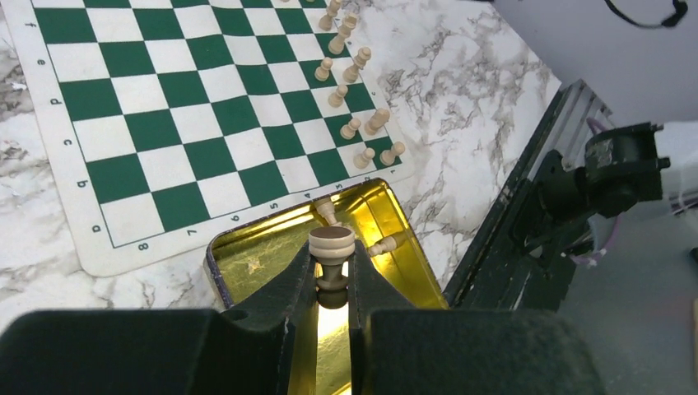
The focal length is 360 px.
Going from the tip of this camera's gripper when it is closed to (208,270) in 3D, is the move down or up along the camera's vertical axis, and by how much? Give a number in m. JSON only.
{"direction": "down", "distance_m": 0.033}

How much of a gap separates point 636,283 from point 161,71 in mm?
691

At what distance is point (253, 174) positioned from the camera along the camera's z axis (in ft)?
1.103

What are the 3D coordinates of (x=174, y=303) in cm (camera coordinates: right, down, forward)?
(-13.8, 7.9, 27.6)

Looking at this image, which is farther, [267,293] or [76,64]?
[76,64]

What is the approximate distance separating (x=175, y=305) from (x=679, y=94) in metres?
0.806

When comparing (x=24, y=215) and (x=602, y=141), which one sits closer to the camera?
(x=24, y=215)

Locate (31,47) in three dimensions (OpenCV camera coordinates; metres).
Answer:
(-0.264, -0.127, 0.291)

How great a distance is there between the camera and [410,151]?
43.4 cm

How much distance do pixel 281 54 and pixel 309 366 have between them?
37.3 cm

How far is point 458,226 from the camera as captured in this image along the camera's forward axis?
42.8cm

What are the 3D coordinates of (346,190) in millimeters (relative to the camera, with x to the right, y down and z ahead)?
(-5, -10, 315)

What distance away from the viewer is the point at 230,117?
34.5 centimetres

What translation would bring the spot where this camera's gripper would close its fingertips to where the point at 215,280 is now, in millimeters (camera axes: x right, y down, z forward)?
(-90, 37, 102)

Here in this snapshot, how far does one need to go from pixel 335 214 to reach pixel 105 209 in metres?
0.193

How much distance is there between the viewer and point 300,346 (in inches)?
2.89

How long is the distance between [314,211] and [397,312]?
311 millimetres

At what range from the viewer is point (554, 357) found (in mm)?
32

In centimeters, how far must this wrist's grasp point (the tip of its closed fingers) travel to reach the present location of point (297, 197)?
20.4

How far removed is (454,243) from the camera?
0.417 m

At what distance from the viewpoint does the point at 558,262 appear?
47.8cm

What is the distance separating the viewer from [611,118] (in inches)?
26.71

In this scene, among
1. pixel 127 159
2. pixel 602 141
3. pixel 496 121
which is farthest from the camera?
pixel 496 121

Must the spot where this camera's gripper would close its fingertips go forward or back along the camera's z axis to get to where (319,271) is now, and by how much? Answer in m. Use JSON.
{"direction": "back", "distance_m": 0.027}

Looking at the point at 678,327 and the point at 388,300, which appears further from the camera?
the point at 678,327

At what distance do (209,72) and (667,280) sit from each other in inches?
29.15

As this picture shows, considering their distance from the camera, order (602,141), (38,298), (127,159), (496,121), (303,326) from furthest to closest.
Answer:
1. (496,121)
2. (602,141)
3. (127,159)
4. (38,298)
5. (303,326)
